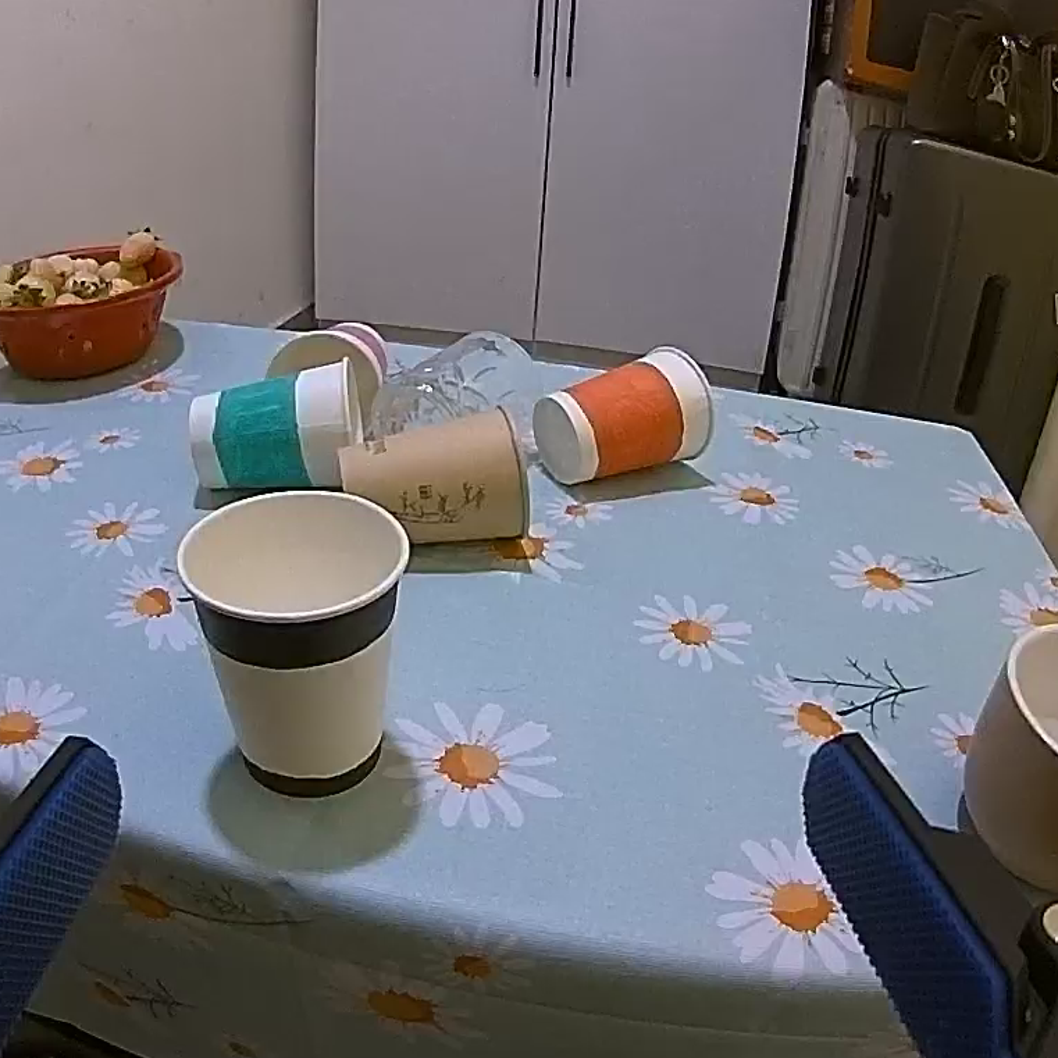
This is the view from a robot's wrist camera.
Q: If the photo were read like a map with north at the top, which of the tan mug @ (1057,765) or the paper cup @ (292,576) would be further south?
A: the tan mug
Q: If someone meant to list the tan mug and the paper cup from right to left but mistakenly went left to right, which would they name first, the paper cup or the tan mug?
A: the paper cup
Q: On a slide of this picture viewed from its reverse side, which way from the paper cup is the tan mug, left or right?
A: left
